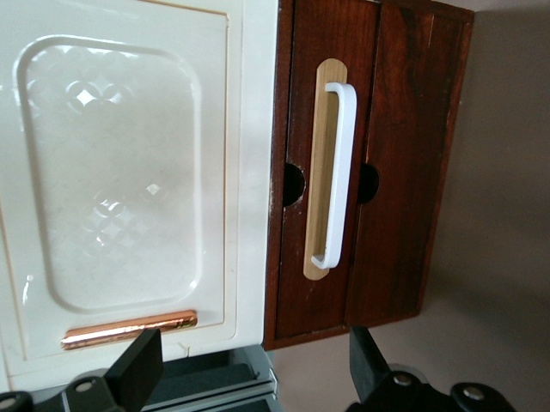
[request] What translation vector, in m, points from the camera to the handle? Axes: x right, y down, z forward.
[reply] (0.050, -0.032, 0.280)
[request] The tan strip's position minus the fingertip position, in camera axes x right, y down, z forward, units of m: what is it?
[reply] (0.049, -0.087, 0.142)
